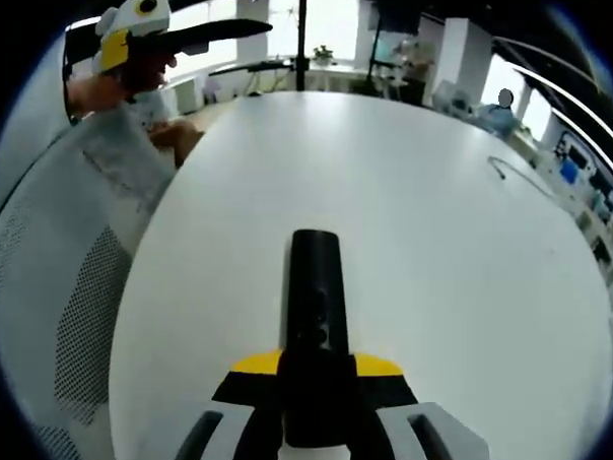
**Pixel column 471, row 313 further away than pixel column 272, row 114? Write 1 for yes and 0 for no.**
0

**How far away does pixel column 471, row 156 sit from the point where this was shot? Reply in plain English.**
Relative to the camera, pixel column 471, row 156 sits at a depth of 0.358 m.

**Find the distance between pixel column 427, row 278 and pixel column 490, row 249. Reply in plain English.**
Pixel column 427, row 278 and pixel column 490, row 249 are 0.115 m apart.

